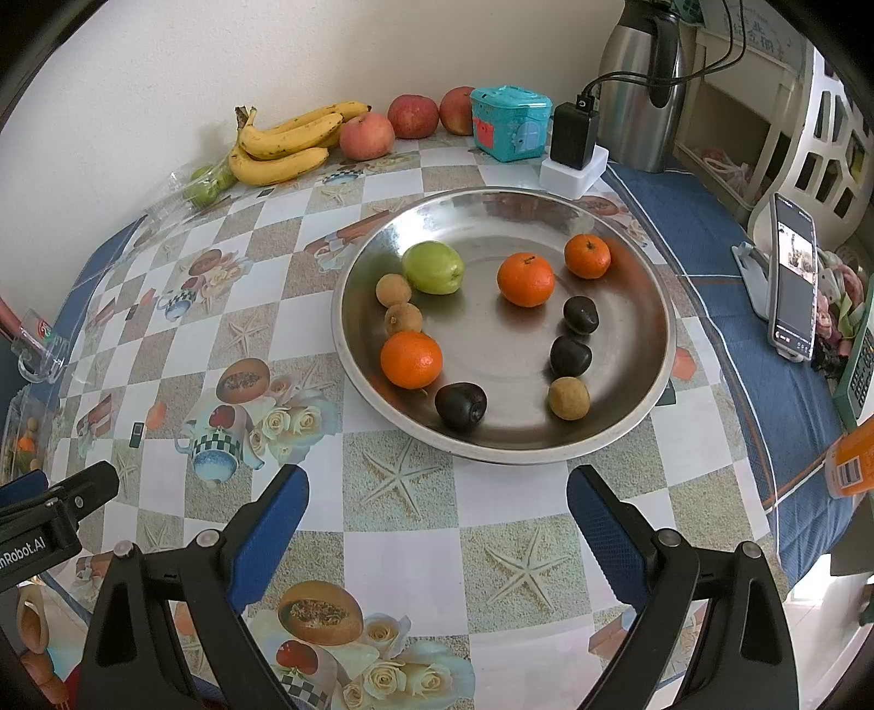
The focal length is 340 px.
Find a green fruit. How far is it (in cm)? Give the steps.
Position in the image: (433, 268)
Opposite edges: (402, 268), (464, 268)
Size in pixels = 464 − 402 = 62 px
True size ≈ 4.4 cm
Depth = focal length × true size / size in pixels = 340 × 4.4 / 62 = 24.1 cm
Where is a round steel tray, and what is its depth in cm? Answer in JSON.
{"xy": [645, 383], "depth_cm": 17.2}
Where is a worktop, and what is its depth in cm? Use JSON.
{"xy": [405, 552], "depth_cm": 16.6}
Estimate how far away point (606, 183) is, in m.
0.314
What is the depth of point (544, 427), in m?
0.190
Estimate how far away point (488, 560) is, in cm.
16.0
